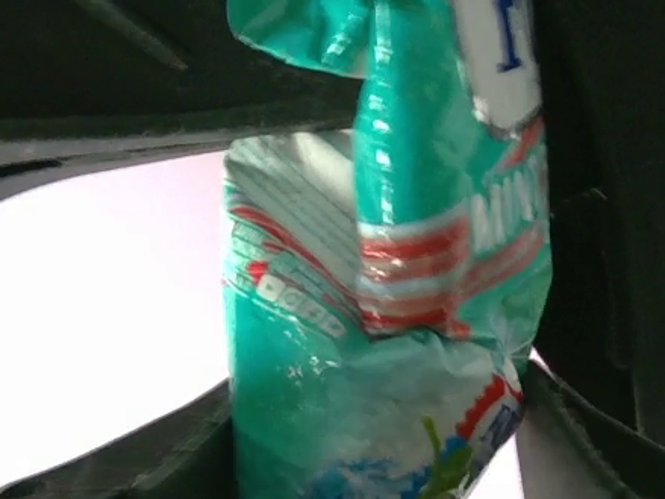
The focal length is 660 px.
**Question:** Camera distance of the spot at pixel (53,128)?
**Answer:** 99 millimeters

**Question:** Which object, the spot at pixel (74,346) or the spot at pixel (367,143), has more distance to the camera?
**Answer:** the spot at pixel (74,346)

**Question:** How far is the spot at pixel (211,61) from me, looking through this camera?
**Answer:** 99 millimeters

**Question:** Distance, the spot at pixel (552,443) to the spot at pixel (415,440)?
**Answer:** 23 millimeters

**Question:** Tell me: the spot at pixel (612,413) or the spot at pixel (552,443), which is nearer the camera?
**Answer:** the spot at pixel (552,443)

